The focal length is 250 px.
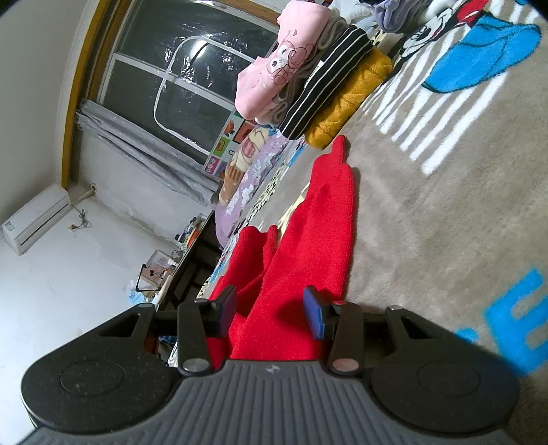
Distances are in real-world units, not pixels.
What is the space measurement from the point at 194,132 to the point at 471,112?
1.898 m

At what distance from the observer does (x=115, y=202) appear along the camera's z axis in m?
2.216

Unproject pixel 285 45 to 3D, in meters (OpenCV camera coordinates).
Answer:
(0.020, -0.244, 0.271)

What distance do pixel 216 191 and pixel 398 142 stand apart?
6.084ft

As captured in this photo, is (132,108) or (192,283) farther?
(192,283)

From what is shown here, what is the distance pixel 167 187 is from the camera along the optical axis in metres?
1.864

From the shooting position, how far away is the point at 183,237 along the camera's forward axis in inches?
89.18

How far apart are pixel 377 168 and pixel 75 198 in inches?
109.34

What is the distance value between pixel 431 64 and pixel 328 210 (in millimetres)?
167

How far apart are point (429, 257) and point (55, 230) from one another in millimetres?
2609

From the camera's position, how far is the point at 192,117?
1677 mm

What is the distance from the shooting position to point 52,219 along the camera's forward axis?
171.9cm

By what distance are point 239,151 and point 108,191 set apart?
1.634 meters

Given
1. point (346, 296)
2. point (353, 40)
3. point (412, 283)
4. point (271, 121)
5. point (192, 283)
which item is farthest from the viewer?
point (192, 283)

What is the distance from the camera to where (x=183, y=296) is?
201.6cm

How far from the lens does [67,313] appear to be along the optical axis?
1.378 m

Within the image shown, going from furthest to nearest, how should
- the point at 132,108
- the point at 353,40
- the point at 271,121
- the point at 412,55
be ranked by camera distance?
the point at 132,108 > the point at 271,121 > the point at 353,40 > the point at 412,55

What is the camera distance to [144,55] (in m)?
1.437

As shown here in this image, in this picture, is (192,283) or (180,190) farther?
(192,283)

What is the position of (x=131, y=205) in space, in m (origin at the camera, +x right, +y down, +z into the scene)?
(-1.346, -0.244, 2.203)

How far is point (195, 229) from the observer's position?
6.169 feet

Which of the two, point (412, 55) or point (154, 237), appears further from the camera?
point (154, 237)

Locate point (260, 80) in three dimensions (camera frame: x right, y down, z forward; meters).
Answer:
(-0.015, -0.213, 0.318)
